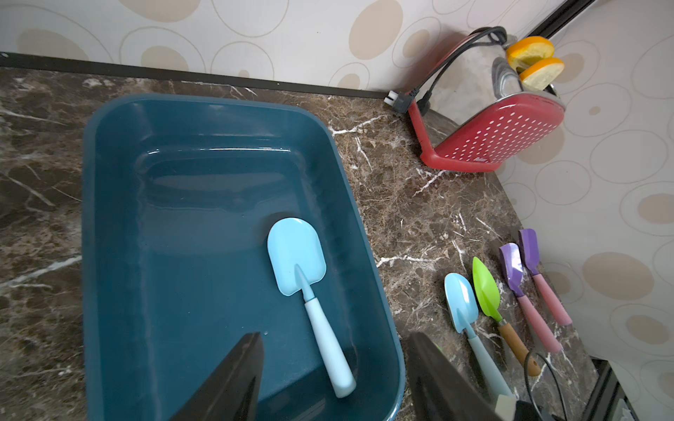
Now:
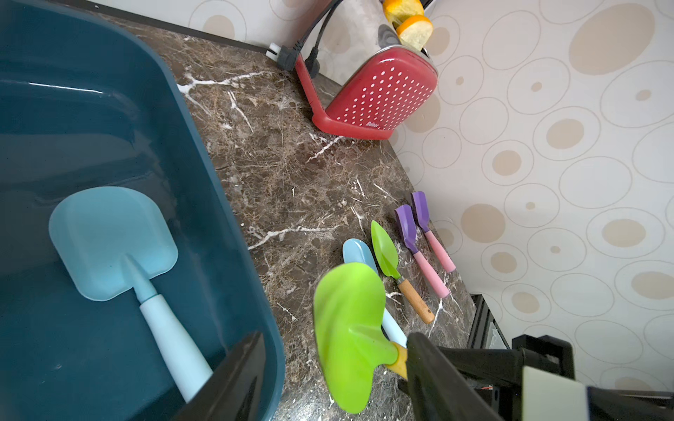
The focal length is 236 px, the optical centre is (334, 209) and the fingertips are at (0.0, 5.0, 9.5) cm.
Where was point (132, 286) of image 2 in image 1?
[301, 288]
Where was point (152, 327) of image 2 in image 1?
[312, 320]
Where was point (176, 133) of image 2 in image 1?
[332, 181]
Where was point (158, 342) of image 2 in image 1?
[315, 332]
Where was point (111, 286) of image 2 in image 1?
[291, 286]
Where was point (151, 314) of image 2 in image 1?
[312, 311]
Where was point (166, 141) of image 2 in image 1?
[322, 185]
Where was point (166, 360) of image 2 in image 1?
[320, 346]
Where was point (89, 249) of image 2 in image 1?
[283, 259]
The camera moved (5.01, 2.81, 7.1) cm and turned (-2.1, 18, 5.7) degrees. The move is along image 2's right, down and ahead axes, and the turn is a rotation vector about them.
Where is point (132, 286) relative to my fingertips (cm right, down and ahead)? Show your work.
Same point in image 1: (301, 288)
Lens distortion: small
Corrected for the turn = (301, 288) rotated by (2.1, -18, -5.7) degrees = (229, 292)
Parallax in x = 229 - 132 = 97 px
Pixels from centre = 229 - 334 = -105 px
Depth = (focal length · move right - pixels from centre · move ahead) / parallax = (236 · 5.01 - (-105) · 7.1) / 97 = (1182.36 - (-745.5)) / 97 = 1927.86 / 97 = 19.9 cm
Right of the camera ≈ -17.0 cm
Down from the camera ≈ 6.0 cm
Offset = (right, down, depth) - fingertips = (-17.0, 6.0, 19.9) - (0.0, 5.0, 9.5) = (-17.0, 1.0, 10.4) cm
Would closing now pinch that exact spot? no
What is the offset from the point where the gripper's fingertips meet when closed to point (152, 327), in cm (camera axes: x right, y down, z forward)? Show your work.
Same point in image 1: (312, 320)
Lens distortion: small
Corrected for the turn = (312, 320) rotated by (2.1, -18, -5.7) degrees = (245, 323)
Parallax in x = 245 - 152 = 93 px
Pixels from centre = 245 - 334 = -89 px
Depth = (focal length · move right - pixels from centre · move ahead) / parallax = (236 · 5.01 - (-89) · 7.1) / 93 = (1182.36 - (-631.9)) / 93 = 1814.26 / 93 = 19.5 cm
Right of the camera ≈ -15.1 cm
Down from the camera ≈ 9.1 cm
Offset = (right, down, depth) - fingertips = (-15.1, 9.1, 19.5) - (0.0, 5.0, 9.5) = (-15.1, 4.1, 10.0) cm
Would closing now pinch that exact spot? no
